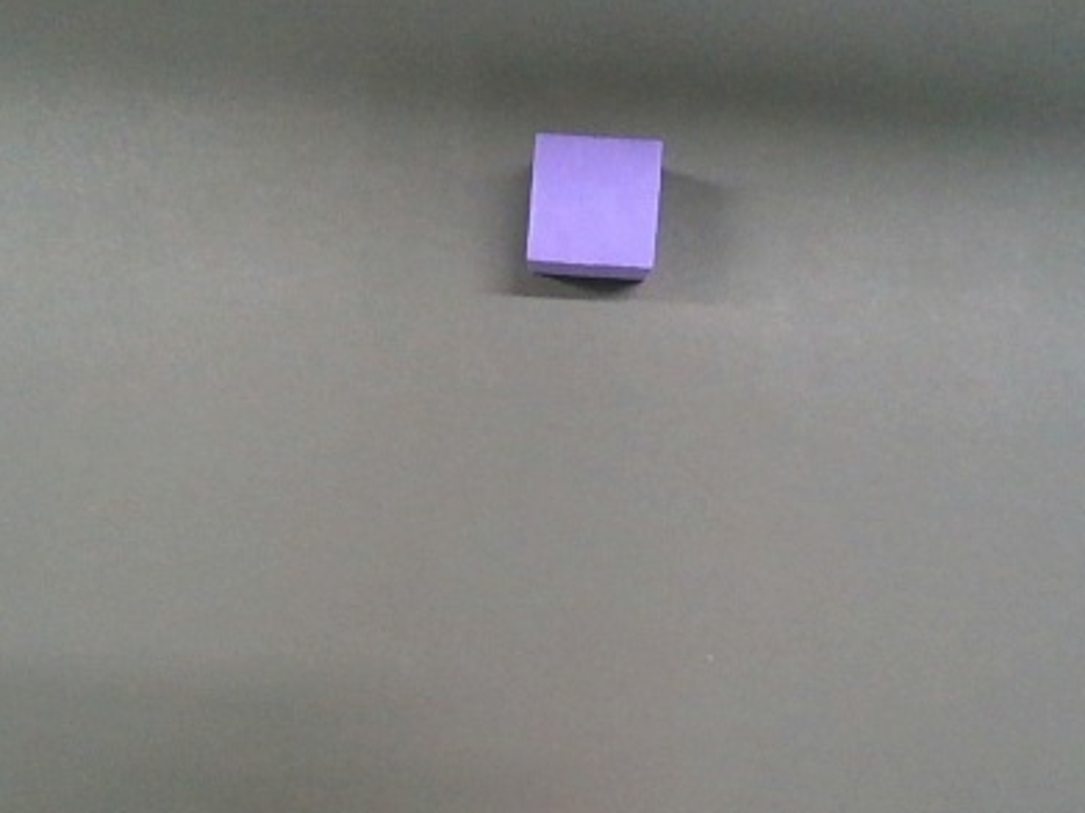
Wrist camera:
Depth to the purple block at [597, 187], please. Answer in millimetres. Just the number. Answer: 510
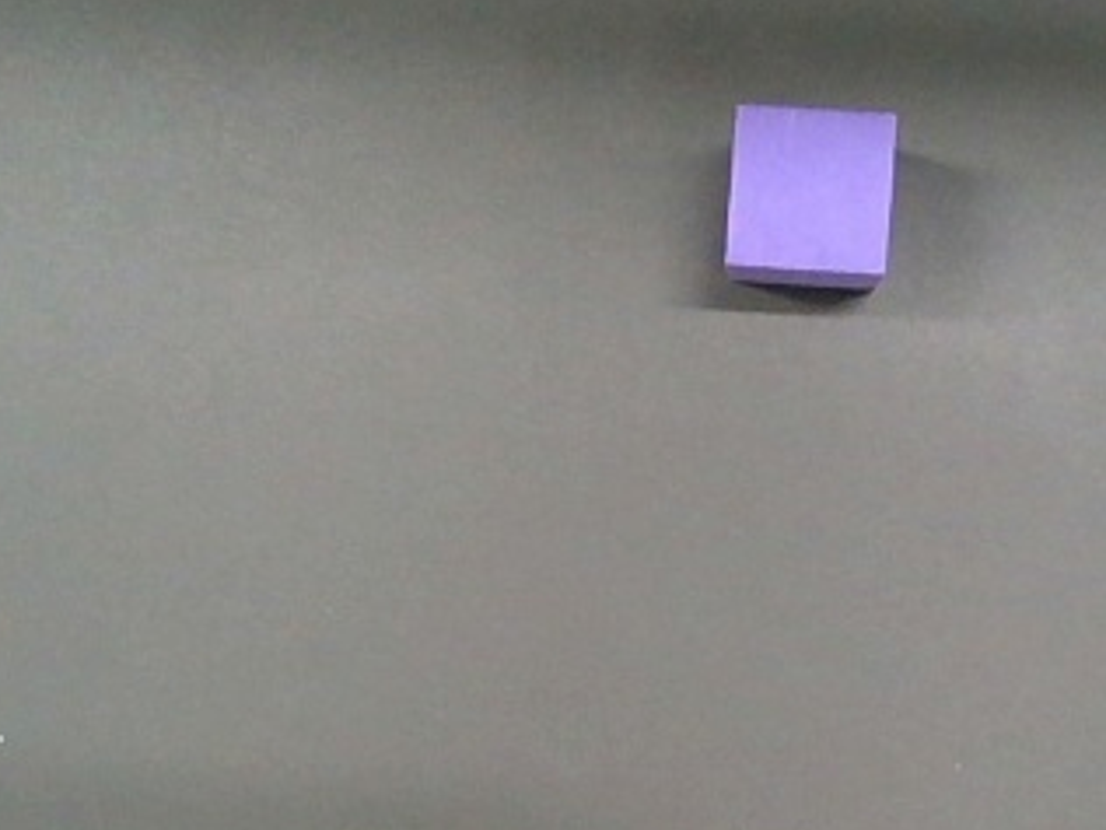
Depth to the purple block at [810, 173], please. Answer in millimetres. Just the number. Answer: 510
